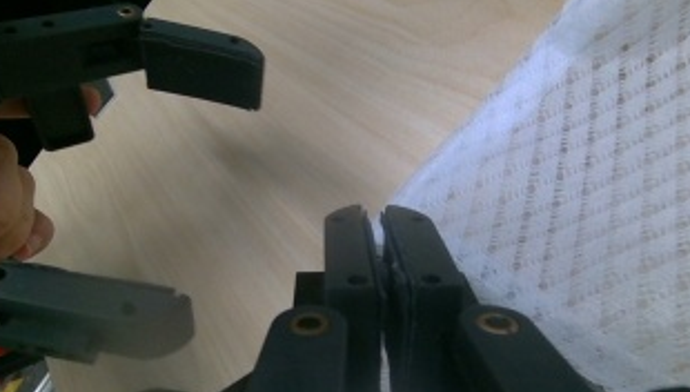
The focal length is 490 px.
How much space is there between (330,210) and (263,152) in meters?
0.051

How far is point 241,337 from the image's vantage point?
0.185m

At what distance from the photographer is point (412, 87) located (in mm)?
186

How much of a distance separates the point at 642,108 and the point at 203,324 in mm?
172

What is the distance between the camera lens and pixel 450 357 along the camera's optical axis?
7.5 cm

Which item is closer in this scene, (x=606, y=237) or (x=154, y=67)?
(x=606, y=237)

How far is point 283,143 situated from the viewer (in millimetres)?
212

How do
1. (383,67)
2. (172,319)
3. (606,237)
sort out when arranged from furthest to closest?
(383,67), (606,237), (172,319)

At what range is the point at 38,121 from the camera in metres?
0.163

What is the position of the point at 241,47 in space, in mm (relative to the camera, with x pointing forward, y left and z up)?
(160, 34, 49)

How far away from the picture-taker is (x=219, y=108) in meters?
0.247

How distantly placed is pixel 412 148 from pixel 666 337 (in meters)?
0.099

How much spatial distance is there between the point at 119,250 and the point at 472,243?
0.185 meters

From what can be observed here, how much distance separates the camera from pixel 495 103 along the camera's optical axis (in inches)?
6.41

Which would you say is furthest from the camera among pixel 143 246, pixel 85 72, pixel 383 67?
pixel 143 246

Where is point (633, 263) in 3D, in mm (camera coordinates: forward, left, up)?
(122, -72, -17)

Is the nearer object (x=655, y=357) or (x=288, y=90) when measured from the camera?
(x=655, y=357)

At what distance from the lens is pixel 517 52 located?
168 millimetres

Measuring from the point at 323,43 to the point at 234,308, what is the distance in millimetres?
123

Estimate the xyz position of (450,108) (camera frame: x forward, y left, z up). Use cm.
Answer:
(17.4, -3.7, 3.1)

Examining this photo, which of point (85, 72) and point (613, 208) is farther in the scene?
point (85, 72)

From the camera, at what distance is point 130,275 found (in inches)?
9.22

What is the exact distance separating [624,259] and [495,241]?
1.27 inches
